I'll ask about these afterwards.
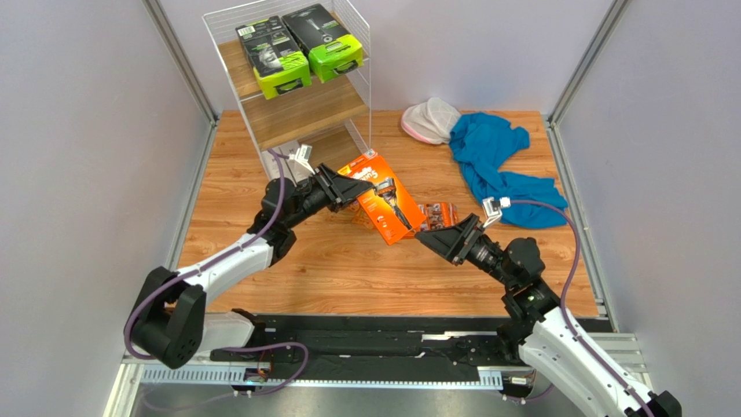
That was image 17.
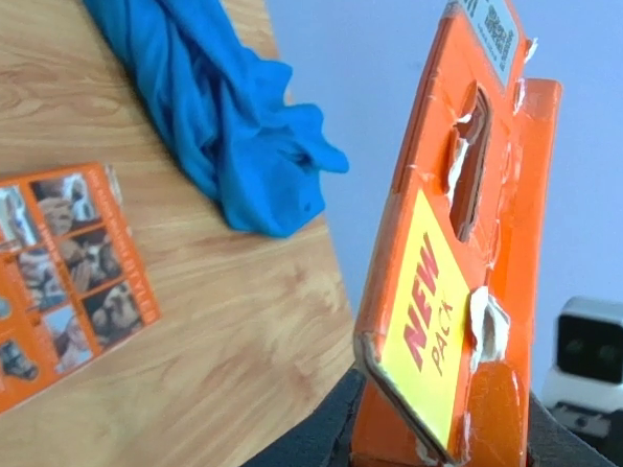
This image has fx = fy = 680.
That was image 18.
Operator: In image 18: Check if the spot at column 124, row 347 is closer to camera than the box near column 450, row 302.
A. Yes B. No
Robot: B
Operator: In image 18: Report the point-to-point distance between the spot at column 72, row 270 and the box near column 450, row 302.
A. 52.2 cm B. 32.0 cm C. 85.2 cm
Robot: B
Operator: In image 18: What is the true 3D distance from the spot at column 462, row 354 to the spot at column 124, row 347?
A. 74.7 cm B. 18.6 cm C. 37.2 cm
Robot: C
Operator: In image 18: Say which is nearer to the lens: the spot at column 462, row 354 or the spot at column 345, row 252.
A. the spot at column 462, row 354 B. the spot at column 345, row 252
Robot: A
